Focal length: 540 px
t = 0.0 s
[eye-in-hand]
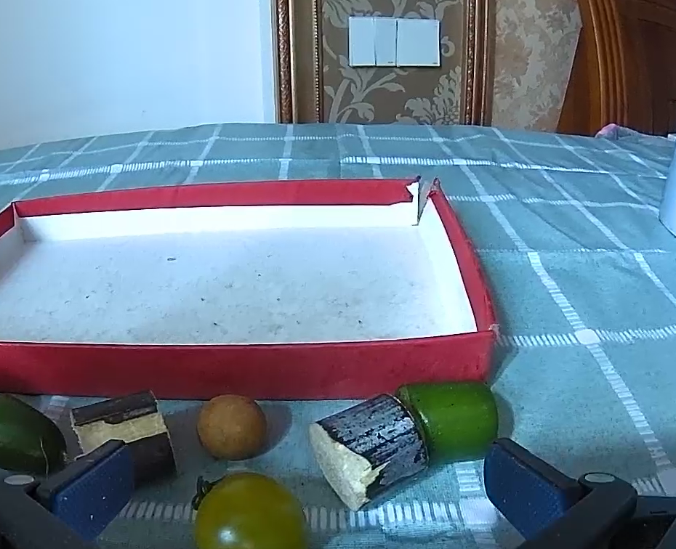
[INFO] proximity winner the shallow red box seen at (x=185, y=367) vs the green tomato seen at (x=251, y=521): green tomato
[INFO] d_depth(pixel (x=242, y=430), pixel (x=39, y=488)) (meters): 0.11
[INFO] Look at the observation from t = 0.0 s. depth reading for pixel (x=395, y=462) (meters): 0.17
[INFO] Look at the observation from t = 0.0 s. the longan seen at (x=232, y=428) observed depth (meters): 0.19
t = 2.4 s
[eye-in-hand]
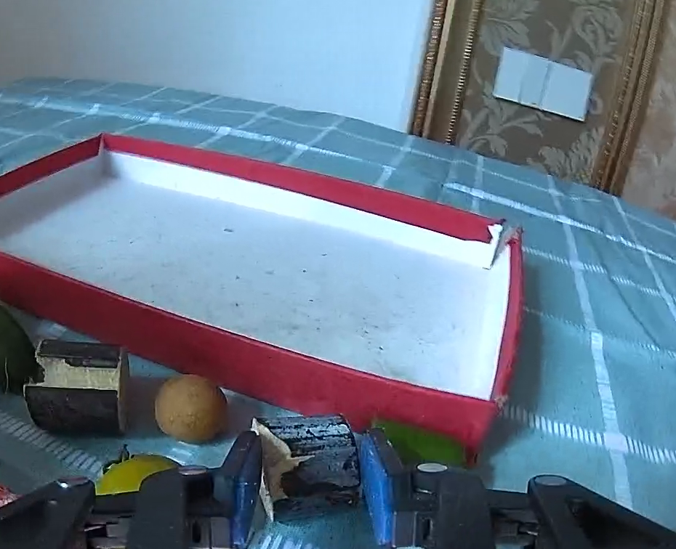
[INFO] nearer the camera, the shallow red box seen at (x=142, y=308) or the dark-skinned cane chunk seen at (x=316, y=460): dark-skinned cane chunk
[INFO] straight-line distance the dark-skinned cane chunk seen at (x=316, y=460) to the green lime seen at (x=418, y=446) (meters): 0.07
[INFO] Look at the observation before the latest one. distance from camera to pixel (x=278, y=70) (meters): 0.86
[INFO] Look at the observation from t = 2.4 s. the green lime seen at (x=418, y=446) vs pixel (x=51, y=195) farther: pixel (x=51, y=195)
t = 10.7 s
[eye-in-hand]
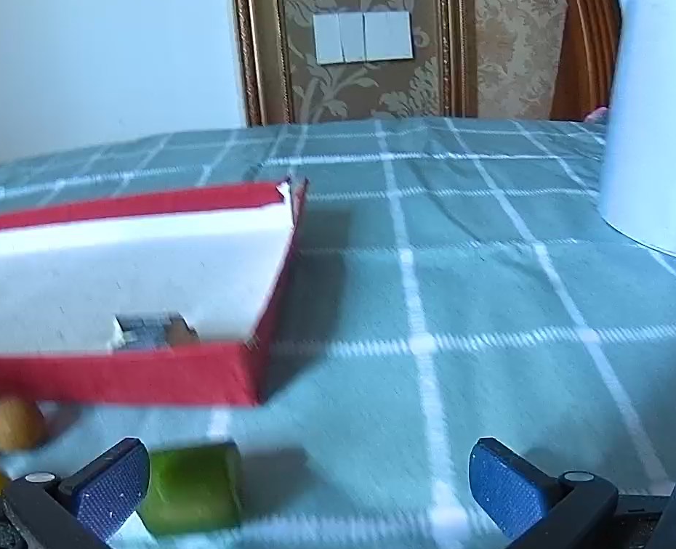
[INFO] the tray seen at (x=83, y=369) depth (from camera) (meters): 0.21
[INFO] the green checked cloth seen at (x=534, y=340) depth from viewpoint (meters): 0.26
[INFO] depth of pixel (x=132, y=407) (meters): 0.23
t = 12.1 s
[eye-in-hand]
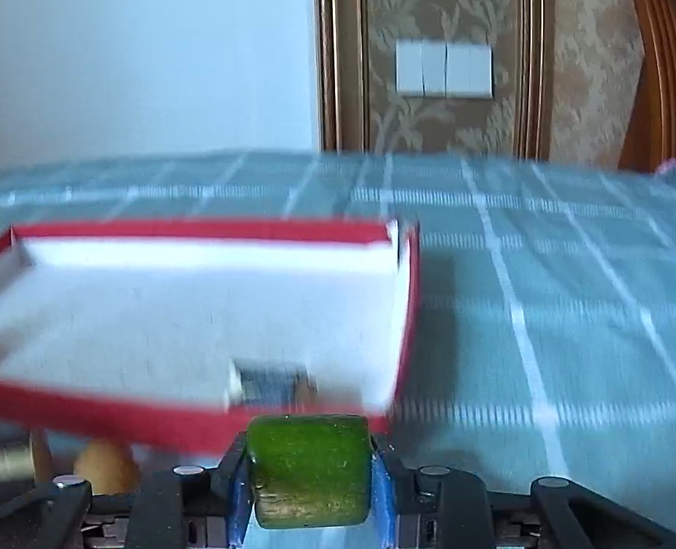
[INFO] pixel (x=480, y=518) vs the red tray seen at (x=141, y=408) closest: pixel (x=480, y=518)
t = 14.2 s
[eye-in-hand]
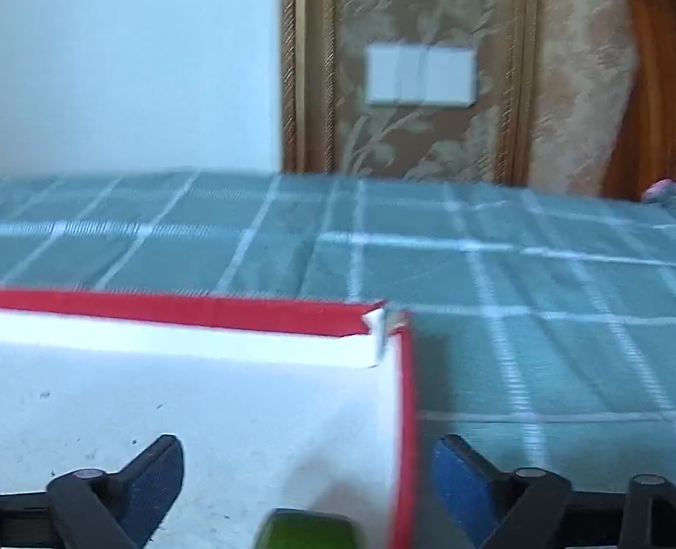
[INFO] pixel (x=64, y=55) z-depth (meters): 0.74
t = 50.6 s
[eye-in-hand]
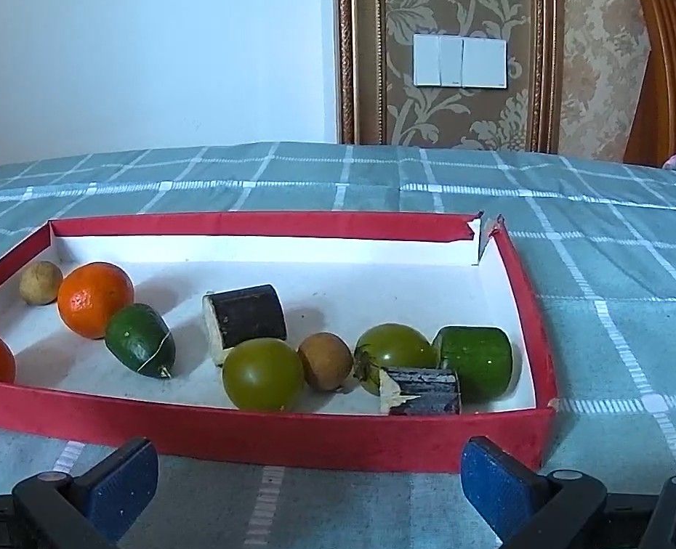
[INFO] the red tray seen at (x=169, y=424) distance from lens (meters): 0.19
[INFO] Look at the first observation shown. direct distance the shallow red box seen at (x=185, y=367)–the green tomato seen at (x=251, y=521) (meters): 0.08
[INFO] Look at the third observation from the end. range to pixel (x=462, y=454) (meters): 0.22
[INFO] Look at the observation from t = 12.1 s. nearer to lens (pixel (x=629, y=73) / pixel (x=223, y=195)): pixel (x=223, y=195)
